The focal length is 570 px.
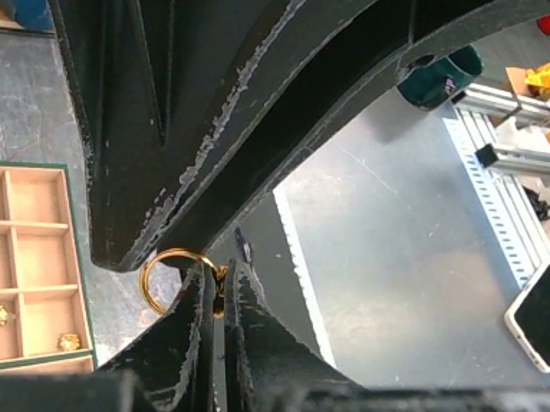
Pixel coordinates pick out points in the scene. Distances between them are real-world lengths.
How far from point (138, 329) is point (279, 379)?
0.364 m

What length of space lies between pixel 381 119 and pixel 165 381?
0.698 meters

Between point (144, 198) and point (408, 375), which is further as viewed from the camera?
point (408, 375)

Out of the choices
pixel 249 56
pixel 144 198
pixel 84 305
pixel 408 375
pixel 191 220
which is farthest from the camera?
pixel 408 375

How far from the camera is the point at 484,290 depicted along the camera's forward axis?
0.690 metres

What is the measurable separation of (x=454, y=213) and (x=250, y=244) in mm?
331

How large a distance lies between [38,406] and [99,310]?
0.398 meters

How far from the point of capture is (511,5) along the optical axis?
4.46 inches

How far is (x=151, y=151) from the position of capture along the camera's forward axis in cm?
11.8

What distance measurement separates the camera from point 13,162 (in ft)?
1.321

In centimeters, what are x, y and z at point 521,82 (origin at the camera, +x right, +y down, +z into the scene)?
(129.0, -65.0, 306.9)

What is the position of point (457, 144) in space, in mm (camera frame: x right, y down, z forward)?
(257, -88, 824)

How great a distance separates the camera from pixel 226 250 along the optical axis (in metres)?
0.497

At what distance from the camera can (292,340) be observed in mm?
95

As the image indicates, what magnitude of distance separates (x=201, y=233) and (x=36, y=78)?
39.6 centimetres

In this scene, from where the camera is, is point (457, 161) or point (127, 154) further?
point (457, 161)

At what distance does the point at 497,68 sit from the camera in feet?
10.965

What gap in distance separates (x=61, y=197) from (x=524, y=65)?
3752 mm

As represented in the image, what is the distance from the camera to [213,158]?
112 mm

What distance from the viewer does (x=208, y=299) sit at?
119mm

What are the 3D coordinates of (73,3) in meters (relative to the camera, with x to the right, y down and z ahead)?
(-0.044, -0.044, 0.118)

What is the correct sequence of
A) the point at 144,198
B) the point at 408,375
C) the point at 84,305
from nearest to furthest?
1. the point at 144,198
2. the point at 84,305
3. the point at 408,375

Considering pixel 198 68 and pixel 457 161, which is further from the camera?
pixel 457 161
